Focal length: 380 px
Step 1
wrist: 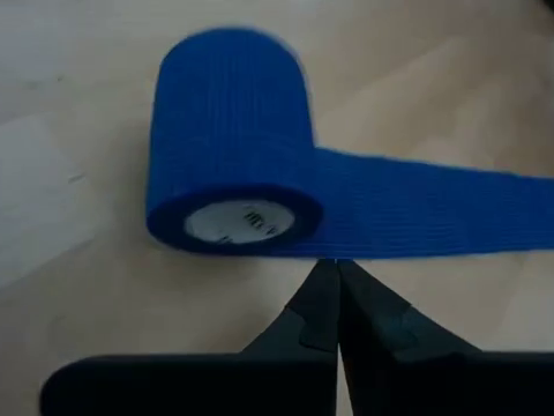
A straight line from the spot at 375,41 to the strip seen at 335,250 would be 16 centimetres long.
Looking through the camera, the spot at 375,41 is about 24 centimetres away.
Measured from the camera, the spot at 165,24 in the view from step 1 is 17 centimetres away.
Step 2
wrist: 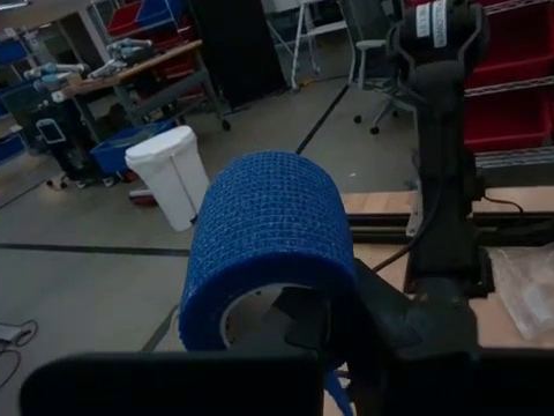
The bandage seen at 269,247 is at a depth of 8 centimetres.
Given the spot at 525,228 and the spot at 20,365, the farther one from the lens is the spot at 20,365.
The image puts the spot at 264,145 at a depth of 369 centimetres.
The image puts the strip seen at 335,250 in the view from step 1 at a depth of 15 centimetres.
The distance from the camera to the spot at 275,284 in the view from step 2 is 9 centimetres.
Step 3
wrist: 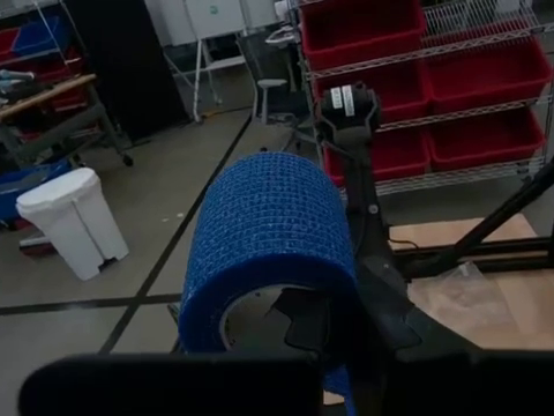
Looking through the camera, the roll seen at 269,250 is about 8 centimetres away.
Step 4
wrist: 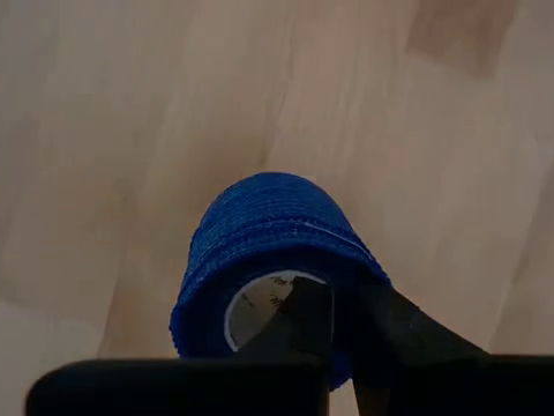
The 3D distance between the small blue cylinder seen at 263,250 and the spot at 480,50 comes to 15 centimetres.
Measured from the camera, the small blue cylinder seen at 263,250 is 8 centimetres away.
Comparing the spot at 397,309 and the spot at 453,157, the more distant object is the spot at 453,157.
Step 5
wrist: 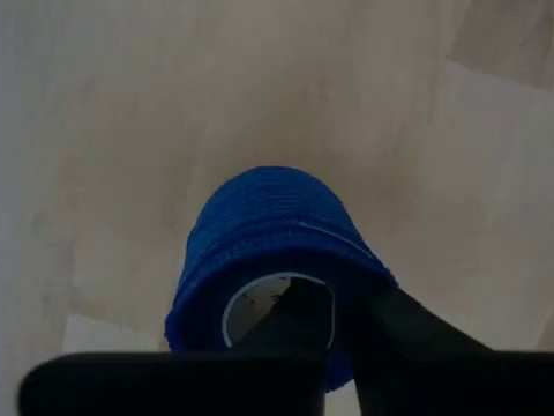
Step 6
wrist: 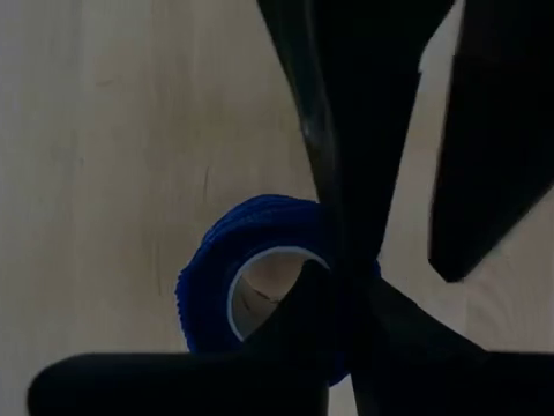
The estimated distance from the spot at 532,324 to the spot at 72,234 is 21 centimetres.
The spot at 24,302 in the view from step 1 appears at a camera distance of 10 centimetres.
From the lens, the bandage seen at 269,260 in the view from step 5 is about 8 centimetres away.
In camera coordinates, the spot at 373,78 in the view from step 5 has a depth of 14 centimetres.
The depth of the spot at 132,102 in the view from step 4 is 15 centimetres.
